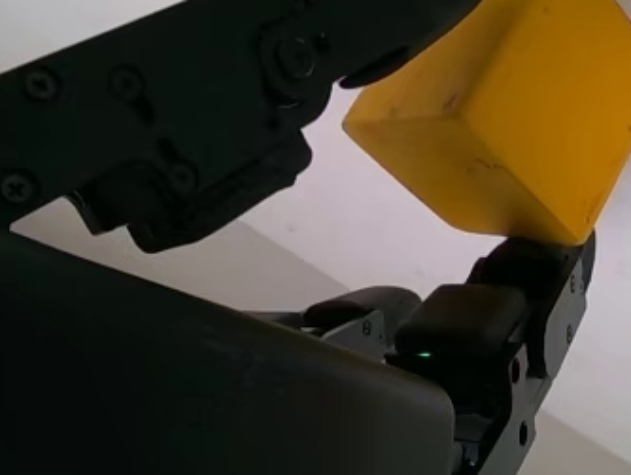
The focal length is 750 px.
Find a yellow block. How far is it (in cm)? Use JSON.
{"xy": [512, 123], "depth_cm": 14.8}
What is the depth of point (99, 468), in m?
0.058
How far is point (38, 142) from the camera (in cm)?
7.4
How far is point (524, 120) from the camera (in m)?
0.149
